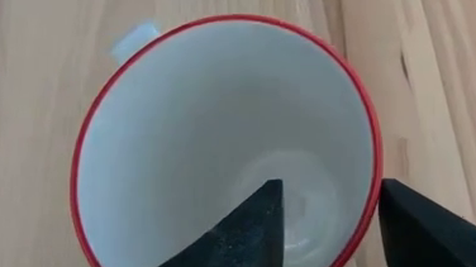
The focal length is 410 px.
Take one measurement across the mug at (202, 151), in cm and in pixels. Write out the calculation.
True size ≈ 8.2 cm
Opposite edges: (82, 126), (379, 189)
Apparent size = √((379 − 82)² + (189 − 126)²) = 304 px
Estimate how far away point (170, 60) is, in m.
0.123
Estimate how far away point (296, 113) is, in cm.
13.4
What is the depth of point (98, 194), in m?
0.113
